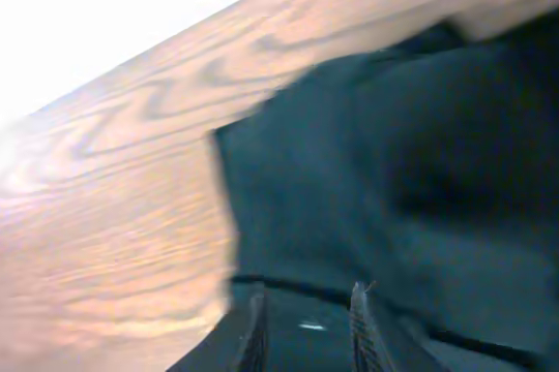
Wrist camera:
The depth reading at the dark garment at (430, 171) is 25 cm.
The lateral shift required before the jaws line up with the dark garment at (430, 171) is 9 cm right.
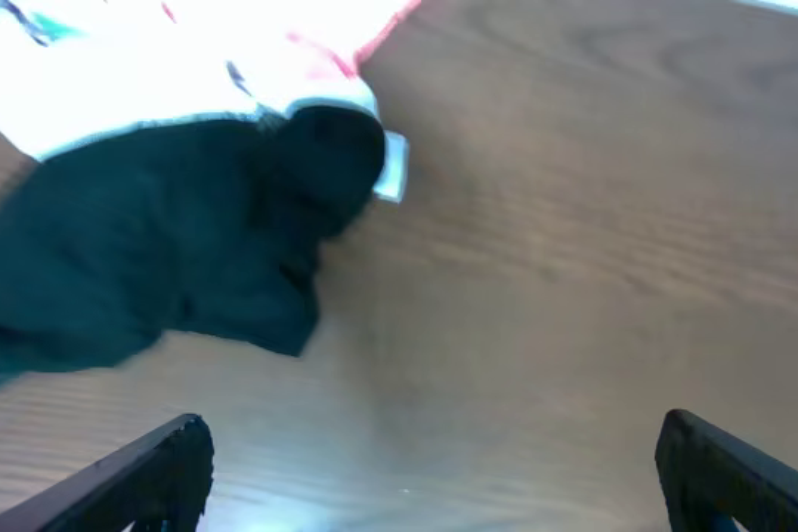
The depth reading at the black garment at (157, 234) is 30 cm.
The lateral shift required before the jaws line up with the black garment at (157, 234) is 17 cm left.
